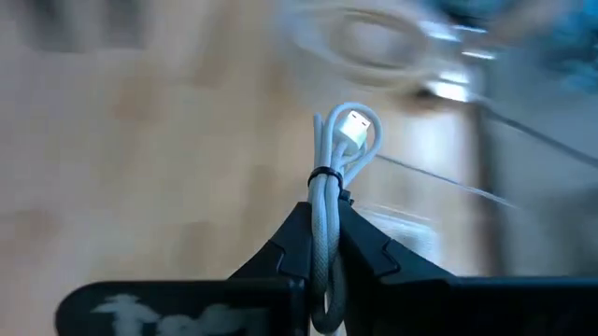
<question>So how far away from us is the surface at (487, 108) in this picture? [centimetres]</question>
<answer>48.9 cm from the camera.</answer>
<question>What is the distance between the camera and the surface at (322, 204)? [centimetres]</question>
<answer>Estimated at 9.4 cm.</answer>
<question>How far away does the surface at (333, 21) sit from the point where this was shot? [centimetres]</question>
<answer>33.7 cm.</answer>
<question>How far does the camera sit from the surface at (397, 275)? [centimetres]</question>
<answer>About 6.1 cm from the camera.</answer>
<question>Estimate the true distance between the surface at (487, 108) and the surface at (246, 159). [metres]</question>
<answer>Looks like 0.414 m.</answer>
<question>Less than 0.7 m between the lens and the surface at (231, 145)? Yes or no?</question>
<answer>Yes.</answer>
